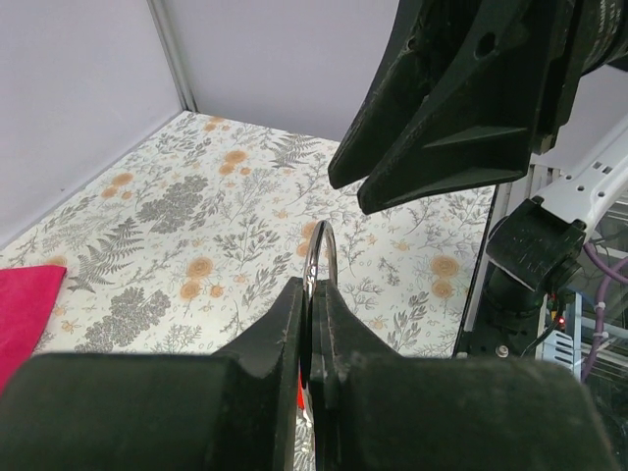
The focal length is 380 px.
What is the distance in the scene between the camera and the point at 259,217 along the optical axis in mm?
637

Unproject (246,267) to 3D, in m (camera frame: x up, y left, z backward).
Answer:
(-0.039, 0.103, -0.564)

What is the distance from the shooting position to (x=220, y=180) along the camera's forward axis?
2.335 ft

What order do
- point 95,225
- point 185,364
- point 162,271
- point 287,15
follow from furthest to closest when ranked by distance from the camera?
point 287,15 > point 95,225 > point 162,271 > point 185,364

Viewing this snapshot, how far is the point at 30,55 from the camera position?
613 millimetres

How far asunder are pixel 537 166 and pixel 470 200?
0.16m

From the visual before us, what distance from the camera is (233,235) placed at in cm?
61.3

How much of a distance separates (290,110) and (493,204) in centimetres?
46.1

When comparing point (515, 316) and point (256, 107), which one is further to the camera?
point (256, 107)

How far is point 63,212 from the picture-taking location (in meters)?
0.68

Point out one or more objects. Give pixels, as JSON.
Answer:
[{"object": "thin silver keyring", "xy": [310, 260]}]

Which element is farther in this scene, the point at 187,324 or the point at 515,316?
the point at 187,324

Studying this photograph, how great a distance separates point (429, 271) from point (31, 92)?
2.311 ft

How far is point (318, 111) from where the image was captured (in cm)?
80.2

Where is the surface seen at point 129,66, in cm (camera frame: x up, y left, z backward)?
(36.0, 38.6, -77.9)

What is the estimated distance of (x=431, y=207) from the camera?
0.63 m

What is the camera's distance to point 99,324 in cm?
51.3
